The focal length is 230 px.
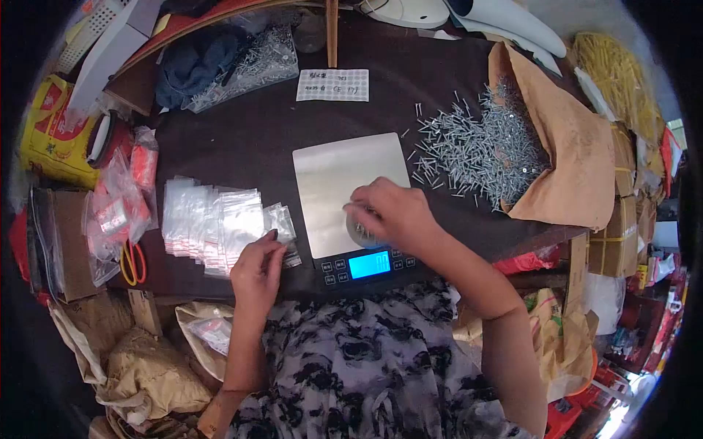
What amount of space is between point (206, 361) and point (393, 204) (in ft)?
1.900

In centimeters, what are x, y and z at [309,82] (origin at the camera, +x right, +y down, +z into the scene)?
(-7.7, -24.4, 34.8)

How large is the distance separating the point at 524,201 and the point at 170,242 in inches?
25.61

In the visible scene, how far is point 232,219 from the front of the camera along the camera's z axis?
1.090ft

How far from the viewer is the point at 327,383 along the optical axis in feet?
0.676

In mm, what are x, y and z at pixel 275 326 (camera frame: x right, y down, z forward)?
(-154, 220, 401)

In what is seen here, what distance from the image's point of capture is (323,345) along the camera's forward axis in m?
0.270

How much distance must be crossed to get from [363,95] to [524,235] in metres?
0.429

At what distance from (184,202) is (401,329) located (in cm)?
42.3

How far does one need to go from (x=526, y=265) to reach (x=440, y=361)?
1.721ft

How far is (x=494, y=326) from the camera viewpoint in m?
0.262

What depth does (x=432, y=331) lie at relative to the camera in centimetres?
28.2

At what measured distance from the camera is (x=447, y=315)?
350 mm

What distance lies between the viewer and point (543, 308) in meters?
0.481

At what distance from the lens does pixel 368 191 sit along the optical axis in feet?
0.801

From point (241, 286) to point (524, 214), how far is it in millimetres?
473

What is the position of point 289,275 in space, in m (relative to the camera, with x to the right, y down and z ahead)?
(-0.102, 0.094, 0.350)

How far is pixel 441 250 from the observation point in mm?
262
